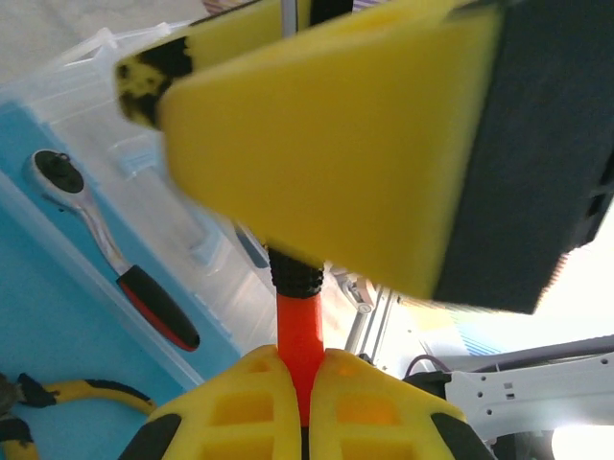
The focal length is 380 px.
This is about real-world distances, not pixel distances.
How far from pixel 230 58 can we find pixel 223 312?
0.32 m

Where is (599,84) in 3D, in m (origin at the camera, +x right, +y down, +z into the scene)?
(0.033, -0.016, 0.041)

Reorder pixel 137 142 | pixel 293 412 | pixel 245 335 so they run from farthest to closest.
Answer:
pixel 245 335 → pixel 137 142 → pixel 293 412

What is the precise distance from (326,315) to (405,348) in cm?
26.4

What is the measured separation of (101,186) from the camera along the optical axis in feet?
1.07

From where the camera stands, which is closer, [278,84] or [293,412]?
[278,84]

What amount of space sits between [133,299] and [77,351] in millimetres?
85

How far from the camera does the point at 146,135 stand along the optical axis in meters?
0.38

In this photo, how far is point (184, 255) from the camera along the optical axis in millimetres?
375

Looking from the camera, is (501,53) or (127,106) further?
(127,106)

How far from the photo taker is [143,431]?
5.8 cm

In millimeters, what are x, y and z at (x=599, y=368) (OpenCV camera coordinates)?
(268, 124, 336)

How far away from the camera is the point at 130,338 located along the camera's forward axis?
0.987 feet

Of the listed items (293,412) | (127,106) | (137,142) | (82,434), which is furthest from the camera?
(137,142)

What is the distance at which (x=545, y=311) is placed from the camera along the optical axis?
25.45 inches

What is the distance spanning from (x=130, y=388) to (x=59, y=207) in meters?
0.15

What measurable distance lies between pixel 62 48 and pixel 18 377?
11.19 inches

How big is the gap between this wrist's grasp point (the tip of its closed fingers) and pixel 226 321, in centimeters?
31.3

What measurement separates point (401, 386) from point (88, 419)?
0.27 metres

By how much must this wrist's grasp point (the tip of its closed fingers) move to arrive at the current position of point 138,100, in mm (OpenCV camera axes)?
(-43, -69, 4)

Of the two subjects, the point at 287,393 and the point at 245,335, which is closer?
the point at 287,393

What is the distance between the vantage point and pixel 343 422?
0.218 feet

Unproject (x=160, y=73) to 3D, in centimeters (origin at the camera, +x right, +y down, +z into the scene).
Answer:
(-3.7, -4.1, 9.7)

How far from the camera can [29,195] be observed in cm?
19.9

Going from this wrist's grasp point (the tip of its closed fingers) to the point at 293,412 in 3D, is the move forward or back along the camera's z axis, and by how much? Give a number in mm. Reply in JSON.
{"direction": "back", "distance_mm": 30}

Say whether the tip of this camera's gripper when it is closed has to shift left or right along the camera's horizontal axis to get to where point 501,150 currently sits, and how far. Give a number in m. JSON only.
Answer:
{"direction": "right", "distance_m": 0.020}

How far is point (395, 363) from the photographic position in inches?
26.08
